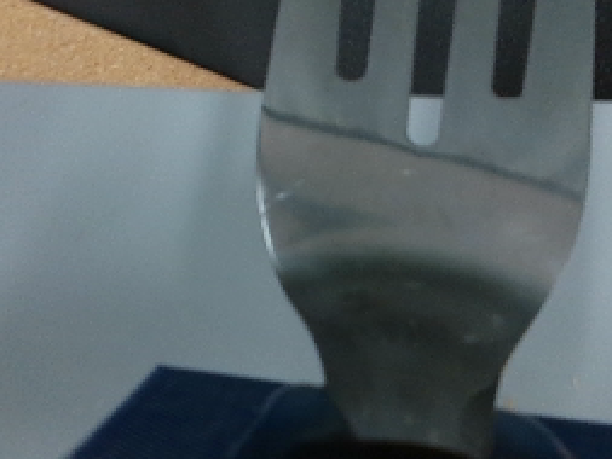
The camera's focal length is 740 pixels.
range to the spot at pixel x=88, y=320: 16.5 cm
measured depth of the spot at pixel x=25, y=182: 18.2 cm
Euclidean distance the spot at pixel x=567, y=361 to the spot at pixel x=126, y=126: 12.0 cm
sensor-to-spot at pixel x=10, y=187 distance: 18.1 cm
the spot at pixel x=567, y=361 depth (from camera): 16.1 cm
depth to the spot at pixel x=126, y=126: 18.9 cm
